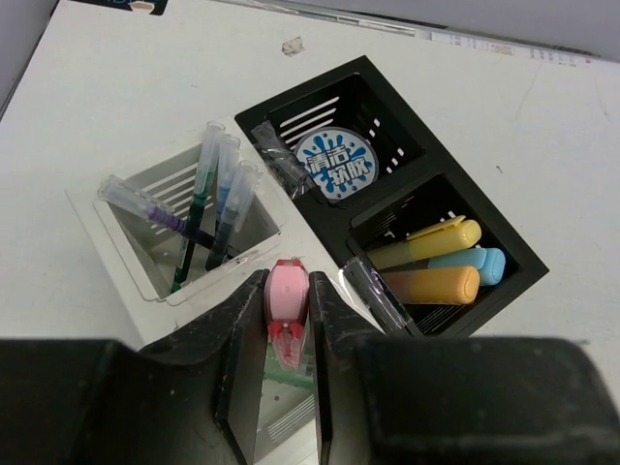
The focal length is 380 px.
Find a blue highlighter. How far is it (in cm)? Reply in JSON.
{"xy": [487, 261], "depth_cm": 22.2}
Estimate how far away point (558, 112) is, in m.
0.444
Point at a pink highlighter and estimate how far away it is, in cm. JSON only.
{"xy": [287, 286], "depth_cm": 13.2}
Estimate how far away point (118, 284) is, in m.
0.196
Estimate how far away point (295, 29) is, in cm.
44.6
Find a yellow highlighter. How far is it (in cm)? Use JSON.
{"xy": [455, 234], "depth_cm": 22.6}
